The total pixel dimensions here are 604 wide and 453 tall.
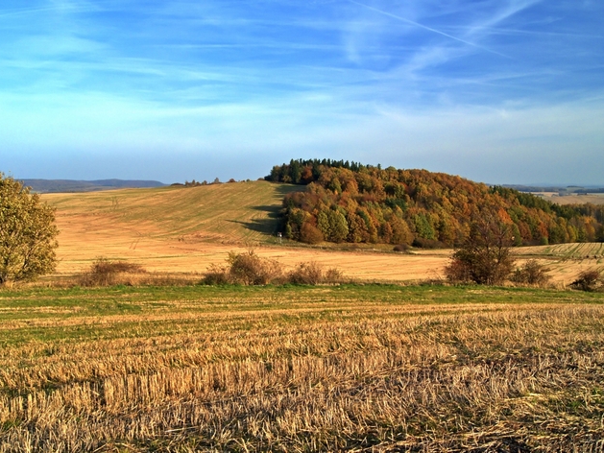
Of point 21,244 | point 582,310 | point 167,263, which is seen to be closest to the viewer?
point 582,310

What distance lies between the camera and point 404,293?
2586cm

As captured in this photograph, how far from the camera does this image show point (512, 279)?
108 ft

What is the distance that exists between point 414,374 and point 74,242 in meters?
60.9

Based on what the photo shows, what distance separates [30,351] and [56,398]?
5085 mm

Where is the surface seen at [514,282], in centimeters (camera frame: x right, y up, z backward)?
(1521, -403, -3251)

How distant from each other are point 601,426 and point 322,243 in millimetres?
67957

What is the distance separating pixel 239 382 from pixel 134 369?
2.48 metres

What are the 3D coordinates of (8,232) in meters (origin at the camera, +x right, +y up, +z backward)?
(-14.94, -0.32, -23.21)

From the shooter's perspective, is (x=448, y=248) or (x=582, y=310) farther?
(x=448, y=248)

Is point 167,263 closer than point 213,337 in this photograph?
No

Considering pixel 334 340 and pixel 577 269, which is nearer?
pixel 334 340

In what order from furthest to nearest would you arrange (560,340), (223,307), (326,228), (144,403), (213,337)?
(326,228)
(223,307)
(213,337)
(560,340)
(144,403)

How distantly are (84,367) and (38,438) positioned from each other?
3.65 m

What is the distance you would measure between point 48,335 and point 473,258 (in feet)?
90.7

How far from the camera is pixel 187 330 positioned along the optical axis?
13.1 metres

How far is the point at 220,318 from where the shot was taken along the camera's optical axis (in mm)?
15686

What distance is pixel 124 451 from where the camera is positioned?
14.3 feet

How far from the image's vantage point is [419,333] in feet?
35.0

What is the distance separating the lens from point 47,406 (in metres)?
5.80

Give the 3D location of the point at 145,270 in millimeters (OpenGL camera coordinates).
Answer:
(-12847, -3597, -37412)

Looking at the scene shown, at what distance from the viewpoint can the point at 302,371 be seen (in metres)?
7.09

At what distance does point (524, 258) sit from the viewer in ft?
188
